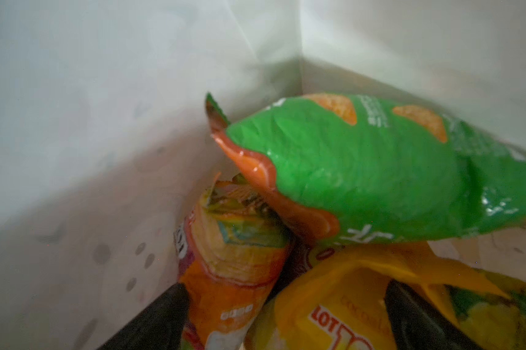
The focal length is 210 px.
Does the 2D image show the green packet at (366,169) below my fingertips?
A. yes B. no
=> B
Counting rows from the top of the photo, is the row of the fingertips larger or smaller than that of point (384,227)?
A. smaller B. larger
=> B
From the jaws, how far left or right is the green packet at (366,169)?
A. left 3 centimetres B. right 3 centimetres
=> B
